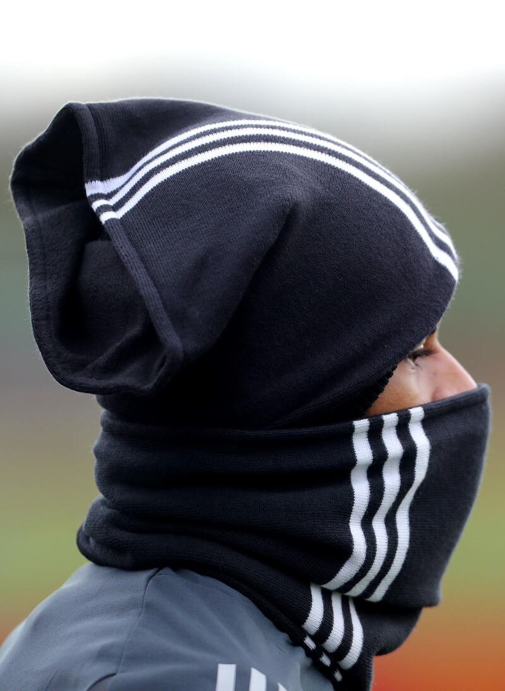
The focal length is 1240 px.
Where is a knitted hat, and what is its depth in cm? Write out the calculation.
Position in the image: (221, 264)
Edge pixels: (21, 219), (443, 312)
Span in the image = sqrt((443 - 21)**2 + (312 - 219)**2) = 432 px
True span ~ 26.0 cm
Distance from the camera = focal length * true span / span in the image = 1240 * 26.0 / 432 = 74.6 cm
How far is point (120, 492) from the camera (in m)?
0.76
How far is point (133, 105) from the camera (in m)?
0.80
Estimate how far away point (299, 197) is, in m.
0.72
